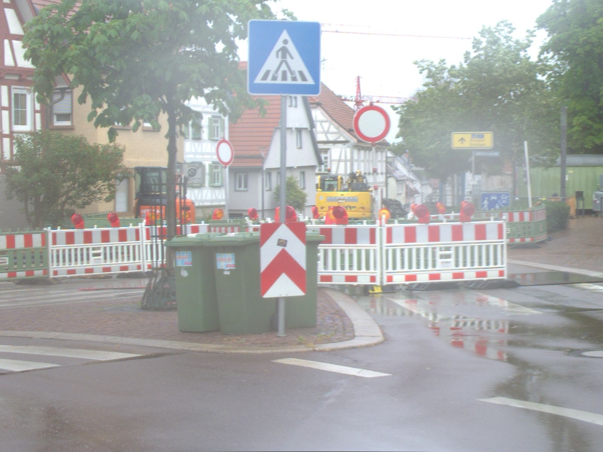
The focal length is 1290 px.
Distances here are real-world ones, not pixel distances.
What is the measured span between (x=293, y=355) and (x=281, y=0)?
576cm

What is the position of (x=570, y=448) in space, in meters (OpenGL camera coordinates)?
(1.63, -1.34, -7.83)

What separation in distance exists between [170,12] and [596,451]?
11.3 m

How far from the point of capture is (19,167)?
116ft

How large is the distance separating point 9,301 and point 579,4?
44.6 m

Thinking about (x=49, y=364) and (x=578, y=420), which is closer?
(x=578, y=420)

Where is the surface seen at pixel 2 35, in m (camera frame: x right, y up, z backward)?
(-8.38, 5.29, -36.19)

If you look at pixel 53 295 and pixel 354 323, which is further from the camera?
pixel 53 295

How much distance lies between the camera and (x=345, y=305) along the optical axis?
13036 mm

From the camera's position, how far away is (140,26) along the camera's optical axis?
16242mm

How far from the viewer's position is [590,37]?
58471mm

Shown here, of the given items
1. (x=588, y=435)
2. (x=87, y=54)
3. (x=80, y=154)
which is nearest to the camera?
(x=588, y=435)

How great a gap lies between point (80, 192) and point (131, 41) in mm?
19371

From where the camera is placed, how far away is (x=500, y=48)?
4003 cm

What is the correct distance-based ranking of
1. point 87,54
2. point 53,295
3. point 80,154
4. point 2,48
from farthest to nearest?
1. point 2,48
2. point 80,154
3. point 53,295
4. point 87,54

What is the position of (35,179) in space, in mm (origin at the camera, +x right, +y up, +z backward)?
(-7055, 1231, -34278)

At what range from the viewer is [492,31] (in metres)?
40.1

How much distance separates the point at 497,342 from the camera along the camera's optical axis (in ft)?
66.9

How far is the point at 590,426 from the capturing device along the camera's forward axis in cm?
836

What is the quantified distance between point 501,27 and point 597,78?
21.8 meters

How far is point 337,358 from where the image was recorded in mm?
12691

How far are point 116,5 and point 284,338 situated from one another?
5.93m
